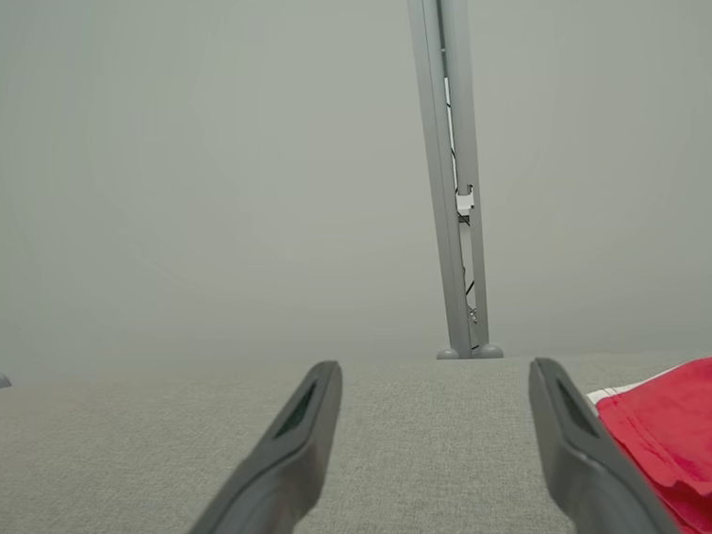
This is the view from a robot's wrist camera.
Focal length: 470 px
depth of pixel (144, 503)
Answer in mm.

344 millimetres.

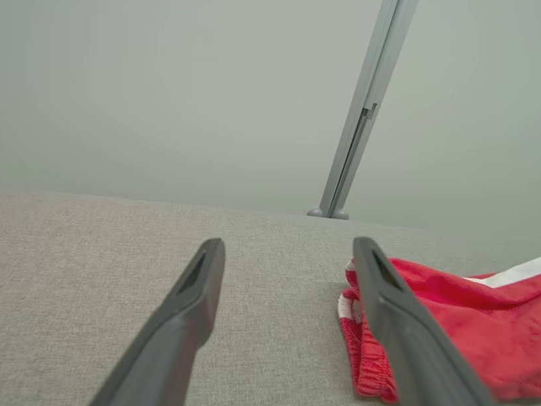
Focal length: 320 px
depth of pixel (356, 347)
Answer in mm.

251 millimetres.

